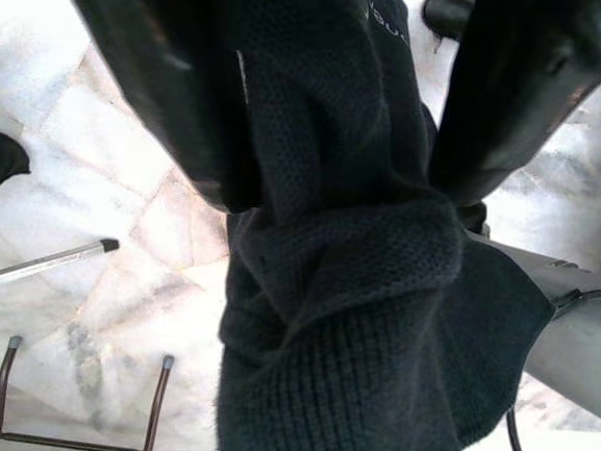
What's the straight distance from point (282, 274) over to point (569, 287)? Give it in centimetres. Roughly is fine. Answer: The distance is about 27cm.
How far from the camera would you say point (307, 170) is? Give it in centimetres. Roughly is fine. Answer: Approximately 6cm.
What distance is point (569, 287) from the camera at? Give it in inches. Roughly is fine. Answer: 11in.
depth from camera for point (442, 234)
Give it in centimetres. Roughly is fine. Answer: The depth is 6cm.
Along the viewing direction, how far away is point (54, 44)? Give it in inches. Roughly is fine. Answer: Somewhere near 31in.
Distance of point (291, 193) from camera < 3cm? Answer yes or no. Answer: no
